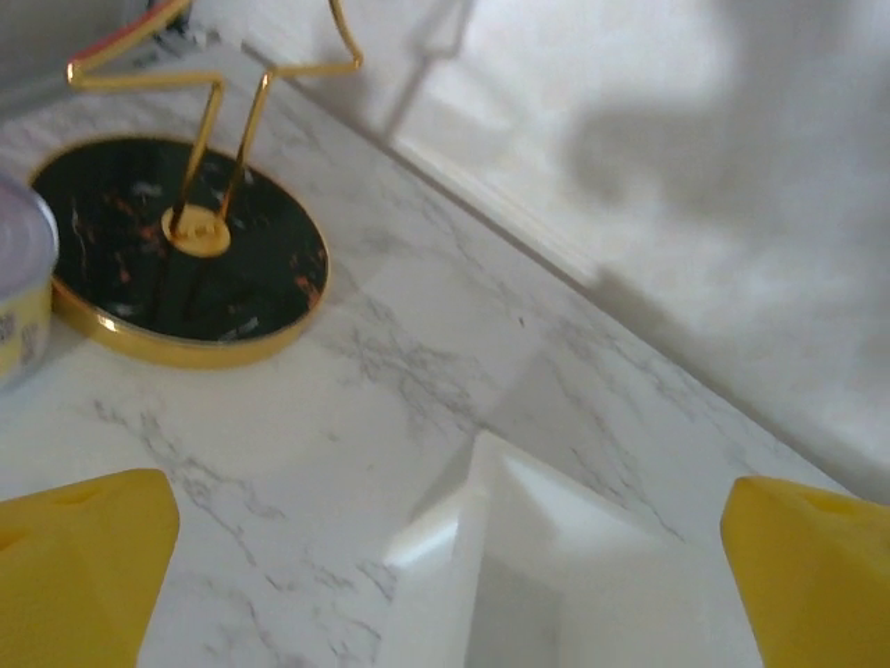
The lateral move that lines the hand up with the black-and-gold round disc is 5.5 inches left.
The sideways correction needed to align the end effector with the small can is 6.0 inches left.
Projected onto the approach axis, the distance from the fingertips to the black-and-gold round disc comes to 7.7 inches.
